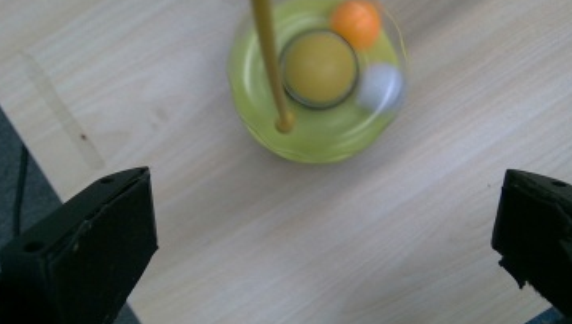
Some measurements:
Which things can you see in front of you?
I can see a round green dish-like object holding an orange ball, a whitish ball and a round yellow piece, with a yellowish-brown stick over it and two black gripper fingers at the edges.
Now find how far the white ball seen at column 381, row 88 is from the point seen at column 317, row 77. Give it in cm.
3.2
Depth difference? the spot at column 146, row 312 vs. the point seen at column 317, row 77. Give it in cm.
6.9
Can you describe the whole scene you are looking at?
I'm looking down at a light wood-grain surface with a round green dish-like object near the top, holding an orange ball, a whitish ball and a round yellow piece in the middle. A thin yellowish-brown stick with a rounded end crosses over it, and my black gripper fingers show at the left and right. A bit of dark grey is visible past the surface's edge on the left.
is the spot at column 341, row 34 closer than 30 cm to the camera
Yes
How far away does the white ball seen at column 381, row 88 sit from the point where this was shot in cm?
16.2
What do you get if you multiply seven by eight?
Seven times eight is fifty-six.
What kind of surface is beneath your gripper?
It is a pale surface with a wood-grain look.
